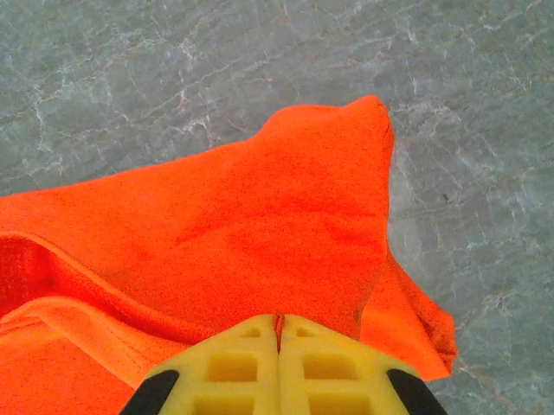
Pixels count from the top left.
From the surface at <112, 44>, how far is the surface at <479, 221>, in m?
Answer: 0.341
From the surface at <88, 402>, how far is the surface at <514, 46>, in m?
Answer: 0.421
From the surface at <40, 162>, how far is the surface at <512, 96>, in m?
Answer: 0.394
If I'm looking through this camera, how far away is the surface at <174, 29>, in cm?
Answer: 29.6
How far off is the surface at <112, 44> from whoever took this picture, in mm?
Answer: 302
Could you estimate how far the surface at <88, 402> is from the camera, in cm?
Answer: 25.0
